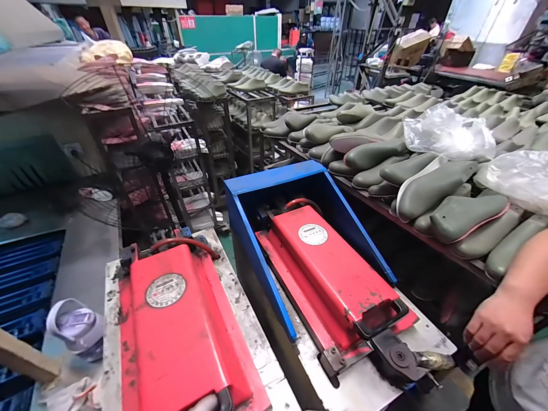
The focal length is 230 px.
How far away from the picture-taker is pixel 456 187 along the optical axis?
26.46 inches

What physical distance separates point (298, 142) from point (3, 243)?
4.917ft

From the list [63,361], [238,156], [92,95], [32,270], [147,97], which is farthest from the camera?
[238,156]

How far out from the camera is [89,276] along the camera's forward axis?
99.9cm

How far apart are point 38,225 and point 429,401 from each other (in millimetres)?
2457

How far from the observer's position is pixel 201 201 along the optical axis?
6.126 feet

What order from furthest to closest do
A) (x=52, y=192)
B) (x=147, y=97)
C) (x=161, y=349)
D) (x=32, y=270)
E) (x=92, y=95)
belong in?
1. (x=147, y=97)
2. (x=52, y=192)
3. (x=92, y=95)
4. (x=32, y=270)
5. (x=161, y=349)

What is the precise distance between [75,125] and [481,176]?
6.540 feet

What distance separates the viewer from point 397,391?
55.3 centimetres

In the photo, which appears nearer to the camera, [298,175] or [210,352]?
[210,352]

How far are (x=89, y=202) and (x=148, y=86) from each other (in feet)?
3.712

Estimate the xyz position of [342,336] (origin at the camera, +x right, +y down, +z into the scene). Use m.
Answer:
(0.175, 0.335, 0.588)

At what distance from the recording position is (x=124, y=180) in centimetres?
151.9

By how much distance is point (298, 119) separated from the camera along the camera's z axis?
1178 mm

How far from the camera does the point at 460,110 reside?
5.349 feet

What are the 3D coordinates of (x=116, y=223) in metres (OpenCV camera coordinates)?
(-0.777, 0.091, 1.144)

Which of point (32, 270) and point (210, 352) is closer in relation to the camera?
point (210, 352)

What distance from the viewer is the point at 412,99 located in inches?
63.51

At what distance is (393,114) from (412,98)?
0.403 meters

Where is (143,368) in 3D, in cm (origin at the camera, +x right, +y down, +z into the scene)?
(-26.4, 33.2, 46.9)

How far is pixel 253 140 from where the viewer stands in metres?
2.063

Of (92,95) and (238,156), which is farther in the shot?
(238,156)

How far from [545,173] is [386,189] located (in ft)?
1.259
